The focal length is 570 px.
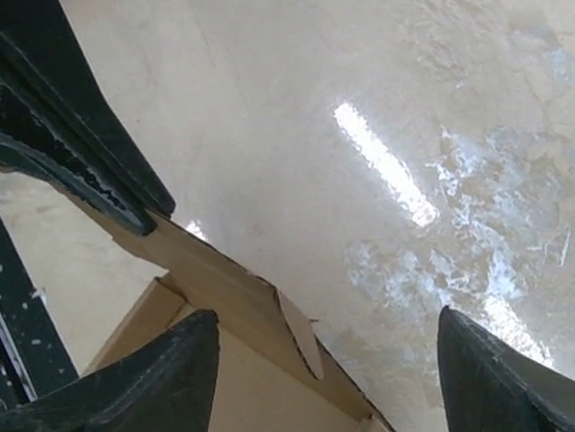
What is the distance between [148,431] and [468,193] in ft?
0.861

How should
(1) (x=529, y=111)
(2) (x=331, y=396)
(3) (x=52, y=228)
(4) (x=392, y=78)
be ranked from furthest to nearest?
(3) (x=52, y=228)
(4) (x=392, y=78)
(1) (x=529, y=111)
(2) (x=331, y=396)

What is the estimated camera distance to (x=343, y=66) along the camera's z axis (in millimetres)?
358

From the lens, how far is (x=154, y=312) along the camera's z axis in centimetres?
28.0

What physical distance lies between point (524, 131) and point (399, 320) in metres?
0.129

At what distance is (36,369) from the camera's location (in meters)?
0.361

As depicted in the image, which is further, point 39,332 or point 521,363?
point 39,332

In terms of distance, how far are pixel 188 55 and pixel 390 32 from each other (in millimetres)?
136

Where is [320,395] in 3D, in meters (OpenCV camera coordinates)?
(0.015, 0.082, 0.253)

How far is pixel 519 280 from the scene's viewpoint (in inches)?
11.59

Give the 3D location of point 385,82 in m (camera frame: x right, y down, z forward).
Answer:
(0.060, -0.081, 0.347)

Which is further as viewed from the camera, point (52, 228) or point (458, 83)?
point (52, 228)

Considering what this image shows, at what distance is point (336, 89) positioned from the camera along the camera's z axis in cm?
35.5

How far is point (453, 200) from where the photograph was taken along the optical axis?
1.036 ft

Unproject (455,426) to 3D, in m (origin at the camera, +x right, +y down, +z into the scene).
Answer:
(0.036, 0.045, 0.116)

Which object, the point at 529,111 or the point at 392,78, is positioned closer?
the point at 529,111

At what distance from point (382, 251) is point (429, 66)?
117mm

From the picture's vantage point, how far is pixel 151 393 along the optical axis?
90mm

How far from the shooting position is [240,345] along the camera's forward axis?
275mm

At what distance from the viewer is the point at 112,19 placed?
41.8 cm

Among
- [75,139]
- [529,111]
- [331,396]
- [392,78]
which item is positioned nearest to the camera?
[75,139]

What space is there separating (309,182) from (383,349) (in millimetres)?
108

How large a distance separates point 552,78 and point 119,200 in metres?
0.269
